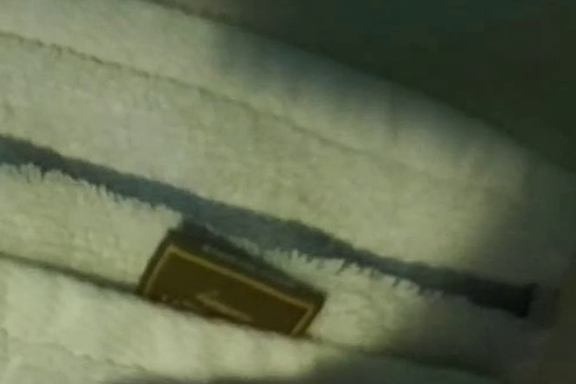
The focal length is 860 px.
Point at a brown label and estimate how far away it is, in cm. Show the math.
Location: (203, 278)
Edge pixels: (152, 258), (317, 313)
Apparent size = √((317 - 152)² + (313 - 258)²) = 174 px
Physical size ≈ 3.2 cm
Distance from the camera = focal length × physical size / apparent size = 860 × 3.2 / 174 = 15.8 cm
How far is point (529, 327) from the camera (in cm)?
16.9
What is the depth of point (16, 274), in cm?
15.8
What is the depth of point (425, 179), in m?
0.162
